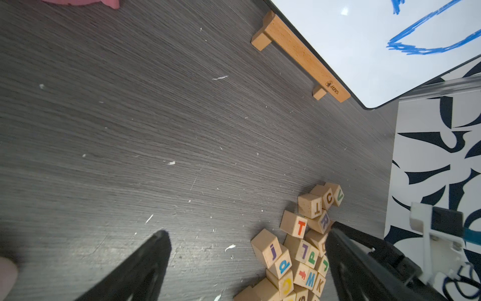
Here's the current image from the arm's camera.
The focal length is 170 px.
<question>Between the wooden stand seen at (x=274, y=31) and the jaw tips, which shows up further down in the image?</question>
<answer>the jaw tips</answer>
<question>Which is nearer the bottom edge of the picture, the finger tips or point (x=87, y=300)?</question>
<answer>point (x=87, y=300)</answer>
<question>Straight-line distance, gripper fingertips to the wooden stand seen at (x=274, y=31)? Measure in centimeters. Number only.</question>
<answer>21.6</answer>
